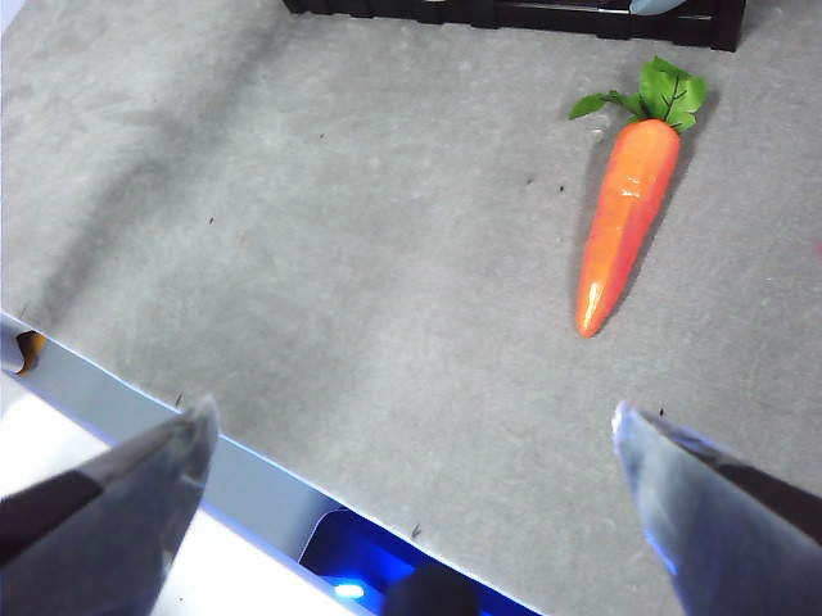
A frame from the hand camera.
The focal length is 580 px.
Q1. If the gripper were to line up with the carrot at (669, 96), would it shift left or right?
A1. Easy: right.

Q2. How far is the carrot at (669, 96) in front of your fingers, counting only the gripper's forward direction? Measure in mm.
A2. 280 millimeters in the pointing direction.

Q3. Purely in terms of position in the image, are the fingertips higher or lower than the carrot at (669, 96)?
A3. The fingertips are lower in the image.

